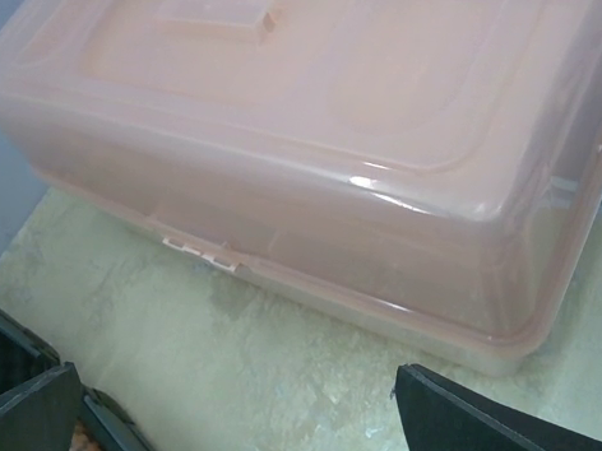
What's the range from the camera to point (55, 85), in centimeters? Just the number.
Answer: 34.6
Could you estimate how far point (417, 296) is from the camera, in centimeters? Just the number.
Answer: 28.6
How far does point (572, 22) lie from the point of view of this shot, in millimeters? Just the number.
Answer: 251
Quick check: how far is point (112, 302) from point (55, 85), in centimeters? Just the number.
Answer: 23.7
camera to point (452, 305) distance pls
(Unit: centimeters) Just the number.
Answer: 27.6
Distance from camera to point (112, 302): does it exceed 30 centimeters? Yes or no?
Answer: Yes.
